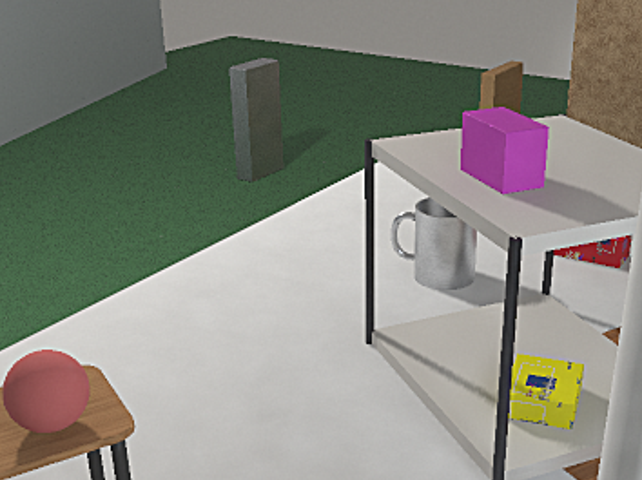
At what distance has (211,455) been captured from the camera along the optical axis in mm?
913

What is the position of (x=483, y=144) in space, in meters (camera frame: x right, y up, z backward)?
(0.157, 0.092, -0.860)

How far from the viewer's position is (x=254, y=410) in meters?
0.986

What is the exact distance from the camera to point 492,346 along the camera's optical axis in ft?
3.483

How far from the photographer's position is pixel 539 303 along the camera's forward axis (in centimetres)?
116.1

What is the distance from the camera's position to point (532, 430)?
2.966 feet

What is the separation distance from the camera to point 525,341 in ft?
3.515

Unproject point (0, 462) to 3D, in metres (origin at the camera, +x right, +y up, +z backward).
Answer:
(-0.247, -0.173, -0.700)

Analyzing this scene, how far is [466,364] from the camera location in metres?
1.025

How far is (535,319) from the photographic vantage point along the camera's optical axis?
112.1 centimetres

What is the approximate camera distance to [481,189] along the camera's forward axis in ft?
2.813
